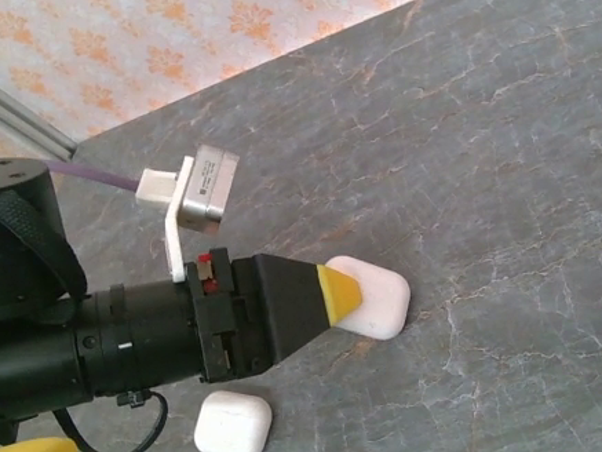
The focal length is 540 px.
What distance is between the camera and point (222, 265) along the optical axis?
10.92 inches

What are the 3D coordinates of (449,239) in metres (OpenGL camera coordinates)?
(0.100, -0.009, -0.354)

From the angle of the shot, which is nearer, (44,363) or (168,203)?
(44,363)

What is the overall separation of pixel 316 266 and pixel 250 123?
315 mm

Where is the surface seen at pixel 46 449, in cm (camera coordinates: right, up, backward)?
(-4.0, -3.5, -8.6)

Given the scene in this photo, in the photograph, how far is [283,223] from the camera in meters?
0.463

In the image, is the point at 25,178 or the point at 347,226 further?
the point at 347,226

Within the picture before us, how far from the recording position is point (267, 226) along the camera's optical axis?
0.474 m

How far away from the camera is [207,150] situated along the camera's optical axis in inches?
12.08

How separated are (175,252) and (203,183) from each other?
0.041 m

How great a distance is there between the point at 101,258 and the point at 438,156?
1.330 feet

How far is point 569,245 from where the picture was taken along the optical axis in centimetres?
30.1

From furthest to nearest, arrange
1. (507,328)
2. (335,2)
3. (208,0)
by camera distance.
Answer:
(208,0), (335,2), (507,328)

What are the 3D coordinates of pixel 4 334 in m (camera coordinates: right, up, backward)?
(-0.132, -0.049, -0.249)

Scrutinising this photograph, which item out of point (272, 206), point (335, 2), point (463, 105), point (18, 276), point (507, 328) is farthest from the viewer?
point (335, 2)

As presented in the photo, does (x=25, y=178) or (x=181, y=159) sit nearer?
(x=25, y=178)

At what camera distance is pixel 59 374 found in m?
0.255

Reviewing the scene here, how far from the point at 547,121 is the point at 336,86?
221 millimetres

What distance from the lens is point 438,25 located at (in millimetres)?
475

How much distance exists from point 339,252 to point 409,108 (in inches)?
5.38

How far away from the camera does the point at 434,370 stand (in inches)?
12.28

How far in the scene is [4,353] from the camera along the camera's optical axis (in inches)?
9.71

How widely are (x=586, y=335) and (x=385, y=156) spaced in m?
0.214
